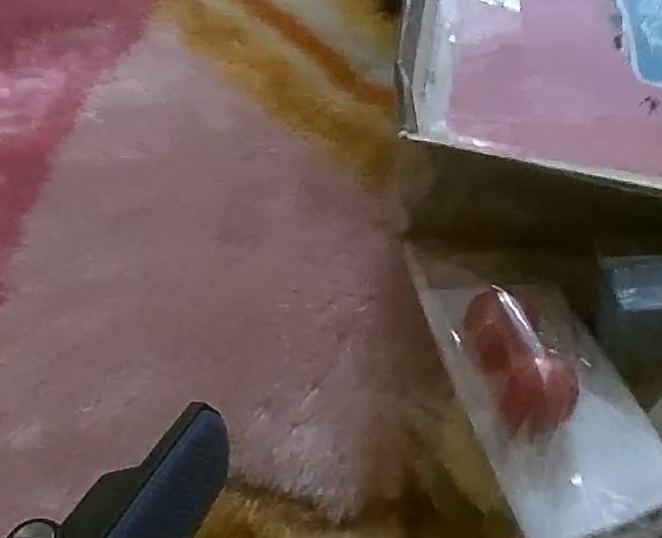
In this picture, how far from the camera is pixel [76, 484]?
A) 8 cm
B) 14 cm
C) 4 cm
B)

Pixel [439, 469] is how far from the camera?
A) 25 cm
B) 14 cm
B)

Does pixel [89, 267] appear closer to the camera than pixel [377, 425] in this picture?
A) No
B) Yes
A)

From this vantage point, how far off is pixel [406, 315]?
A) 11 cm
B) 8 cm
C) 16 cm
C)

